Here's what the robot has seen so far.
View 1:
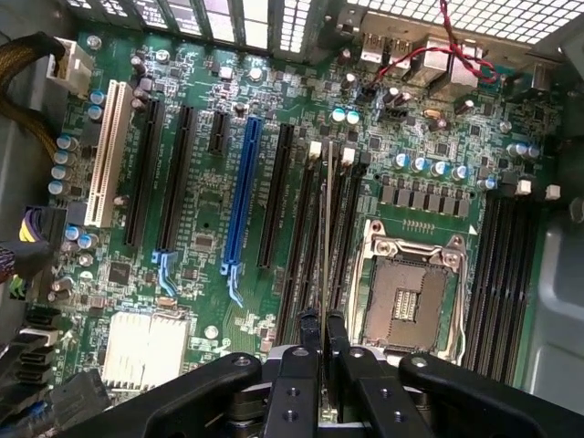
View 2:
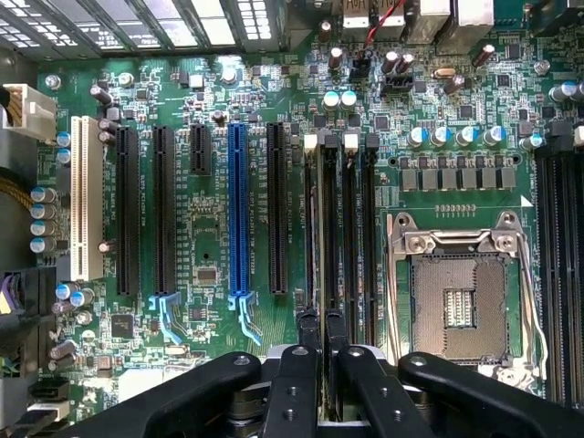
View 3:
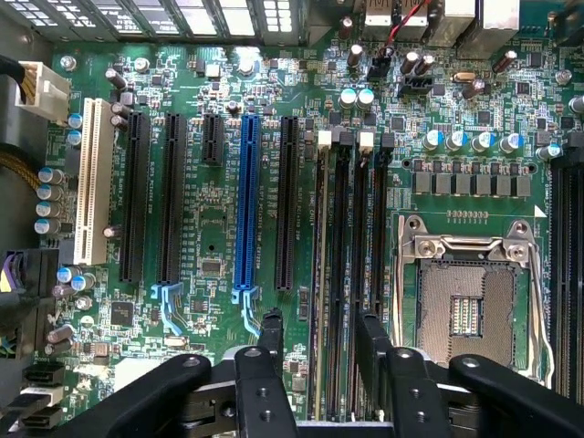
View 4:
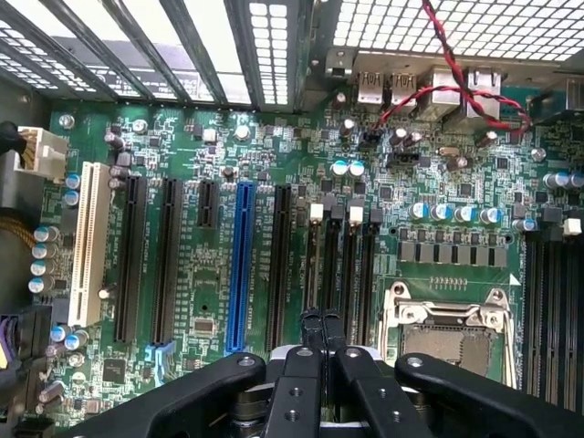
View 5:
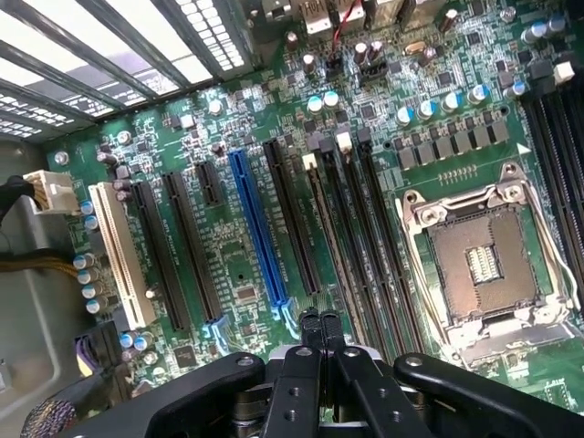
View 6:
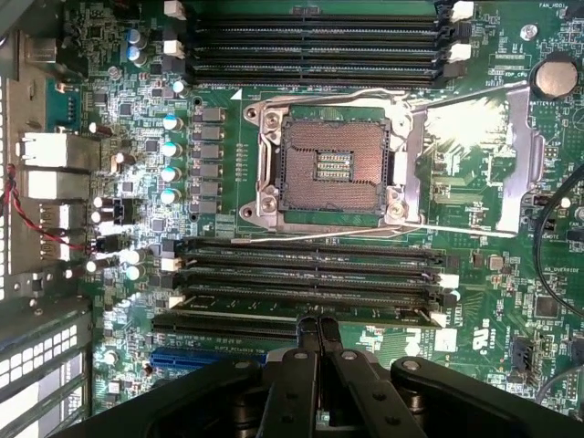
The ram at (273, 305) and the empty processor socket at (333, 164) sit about 8.5 cm from each other.
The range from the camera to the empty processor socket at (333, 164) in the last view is 19.9 cm.
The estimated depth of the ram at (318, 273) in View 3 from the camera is 18.8 cm.
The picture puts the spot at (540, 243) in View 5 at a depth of 19.8 cm.
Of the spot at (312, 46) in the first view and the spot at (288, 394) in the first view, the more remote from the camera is the spot at (312, 46) in the first view.
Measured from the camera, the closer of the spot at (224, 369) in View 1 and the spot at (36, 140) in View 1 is the spot at (224, 369) in View 1.
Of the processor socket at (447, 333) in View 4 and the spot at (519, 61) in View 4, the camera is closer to the spot at (519, 61) in View 4.
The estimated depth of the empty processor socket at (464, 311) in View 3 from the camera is 18.6 cm.
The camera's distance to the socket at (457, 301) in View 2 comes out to 18.9 cm.
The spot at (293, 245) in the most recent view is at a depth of 20.1 cm.
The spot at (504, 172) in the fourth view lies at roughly 20.5 cm from the camera.
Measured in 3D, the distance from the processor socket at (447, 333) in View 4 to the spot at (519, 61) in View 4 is 14.4 cm.
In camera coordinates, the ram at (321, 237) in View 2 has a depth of 19.1 cm.
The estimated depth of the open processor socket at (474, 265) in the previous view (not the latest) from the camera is 20.2 cm.
